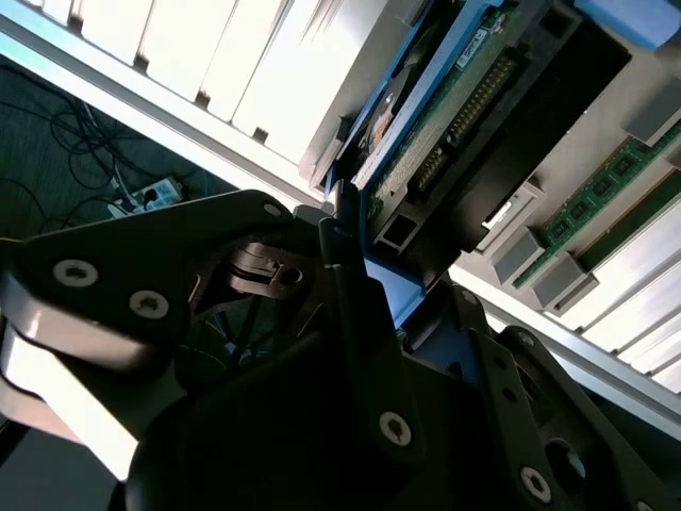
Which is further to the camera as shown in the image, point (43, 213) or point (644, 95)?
point (43, 213)

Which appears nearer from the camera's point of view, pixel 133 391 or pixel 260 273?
pixel 133 391

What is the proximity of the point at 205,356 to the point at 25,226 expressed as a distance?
2.358ft

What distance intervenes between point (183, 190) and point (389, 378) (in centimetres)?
123.4

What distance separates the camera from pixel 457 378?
9.4 centimetres

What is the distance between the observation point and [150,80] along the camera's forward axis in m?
0.25

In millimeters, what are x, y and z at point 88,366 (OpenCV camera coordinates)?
(-40, 18, 68)

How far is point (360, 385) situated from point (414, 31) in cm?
18.9

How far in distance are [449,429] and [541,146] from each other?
74 millimetres

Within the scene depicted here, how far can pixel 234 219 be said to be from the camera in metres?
0.10

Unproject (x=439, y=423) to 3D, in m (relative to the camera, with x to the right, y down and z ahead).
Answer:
(0.019, 0.032, 0.080)

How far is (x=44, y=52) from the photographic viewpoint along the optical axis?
0.25 metres

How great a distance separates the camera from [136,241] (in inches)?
3.19

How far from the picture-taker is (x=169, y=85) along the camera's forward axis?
25.2 centimetres

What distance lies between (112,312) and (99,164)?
4.306ft

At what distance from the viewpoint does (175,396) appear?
6.8cm

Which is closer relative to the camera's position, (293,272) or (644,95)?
(293,272)

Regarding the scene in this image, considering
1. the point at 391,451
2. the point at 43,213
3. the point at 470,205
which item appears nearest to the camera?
the point at 391,451

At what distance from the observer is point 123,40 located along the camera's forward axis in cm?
23.9

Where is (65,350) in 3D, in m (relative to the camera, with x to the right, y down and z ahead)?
(-0.043, 0.015, 0.066)

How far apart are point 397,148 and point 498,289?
194 millimetres

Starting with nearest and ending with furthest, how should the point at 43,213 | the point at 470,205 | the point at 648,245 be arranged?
the point at 470,205 < the point at 648,245 < the point at 43,213

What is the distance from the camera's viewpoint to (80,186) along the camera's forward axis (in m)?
1.22
